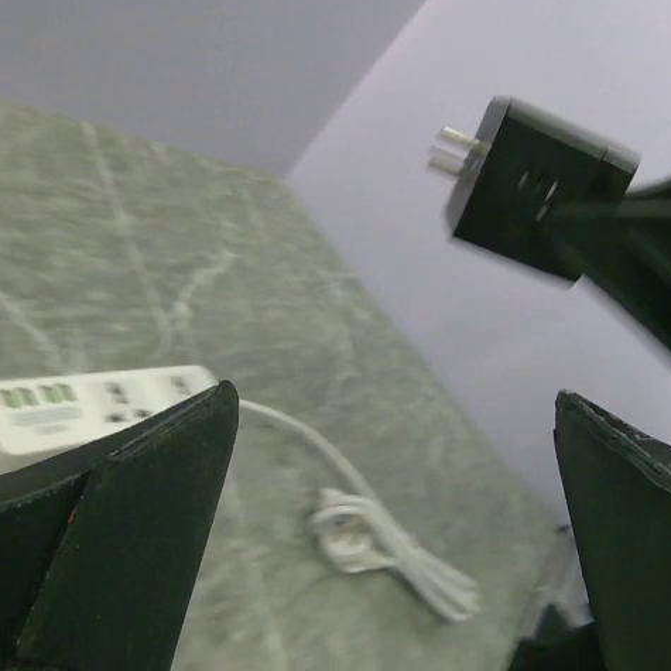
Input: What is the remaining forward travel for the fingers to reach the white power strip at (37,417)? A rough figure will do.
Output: 8 cm.
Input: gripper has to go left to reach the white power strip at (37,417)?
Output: Yes.
